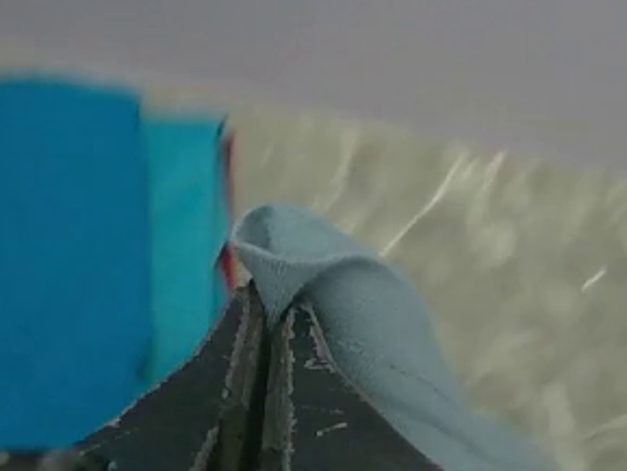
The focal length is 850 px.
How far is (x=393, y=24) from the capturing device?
497 millimetres

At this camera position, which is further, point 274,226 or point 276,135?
point 276,135

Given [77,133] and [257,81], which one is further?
[257,81]

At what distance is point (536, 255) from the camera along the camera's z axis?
53.7 cm

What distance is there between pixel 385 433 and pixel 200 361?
0.03m

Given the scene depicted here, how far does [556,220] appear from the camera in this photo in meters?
0.56

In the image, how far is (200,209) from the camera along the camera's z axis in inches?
16.09

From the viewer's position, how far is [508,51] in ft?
1.68

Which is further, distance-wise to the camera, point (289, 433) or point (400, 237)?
point (400, 237)

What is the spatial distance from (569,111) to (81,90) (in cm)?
31.3

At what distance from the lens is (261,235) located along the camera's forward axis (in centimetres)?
14.9

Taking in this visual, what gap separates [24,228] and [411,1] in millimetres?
253

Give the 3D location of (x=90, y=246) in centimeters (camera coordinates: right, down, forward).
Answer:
(-9.7, 0.5, 36.9)

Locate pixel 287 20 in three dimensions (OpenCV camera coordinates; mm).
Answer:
(-15, -127, 498)

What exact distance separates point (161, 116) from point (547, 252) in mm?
261

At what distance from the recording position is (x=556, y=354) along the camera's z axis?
0.50m

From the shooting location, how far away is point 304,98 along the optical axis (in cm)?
54.9
